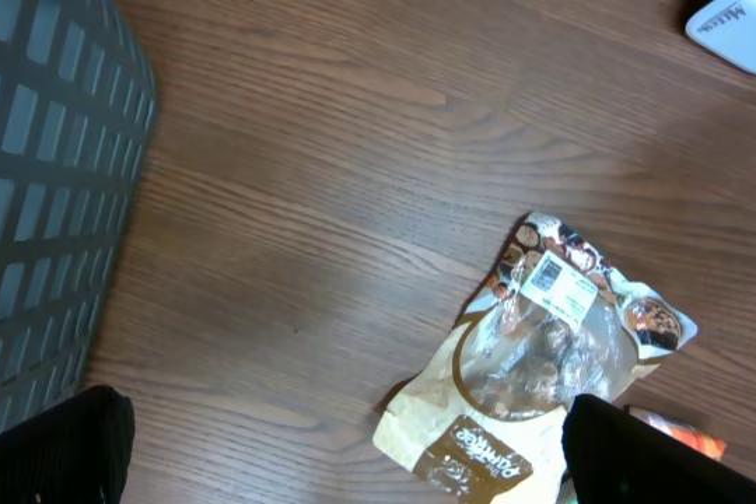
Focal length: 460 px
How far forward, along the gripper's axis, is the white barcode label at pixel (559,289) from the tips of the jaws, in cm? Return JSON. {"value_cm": 22.8}
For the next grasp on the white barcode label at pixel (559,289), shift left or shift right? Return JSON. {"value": "right"}
